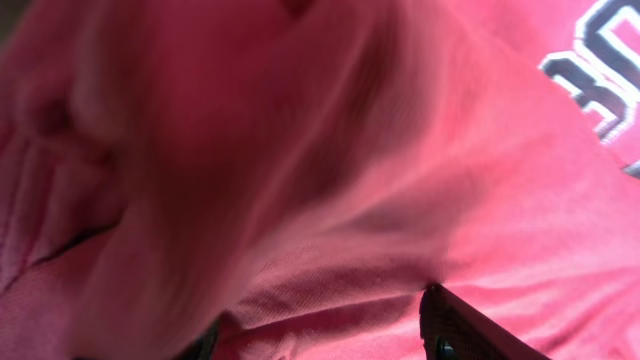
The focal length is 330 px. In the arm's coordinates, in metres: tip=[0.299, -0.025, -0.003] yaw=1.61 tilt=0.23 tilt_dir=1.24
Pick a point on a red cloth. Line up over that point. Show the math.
Red cloth: at (334, 154)
Where the gripper would land: (317, 295)
Error right in the picture ~ 0.005 m
Error up in the picture ~ 0.043 m
Picture right, in the arm's axes = (cos(yaw), sin(yaw)) = (cos(1.61), sin(1.61)) = (-0.039, 0.999)
Picture up, in the arm's axes = (-sin(yaw), cos(yaw)) = (-0.999, -0.039)
Move = error right * picture right + error up * picture up = 0.005 * (-0.039, 0.999) + 0.043 * (-0.999, -0.039) = (-0.043, 0.003) m
New position = tip + move = (0.299, -0.025) + (-0.043, 0.003) = (0.256, -0.022) m
Length of the move = sqrt((-0.043)**2 + 0.003**2) = 0.043 m
Lined up to begin with (within 0.02 m)? 0.043 >= 0.02, so no
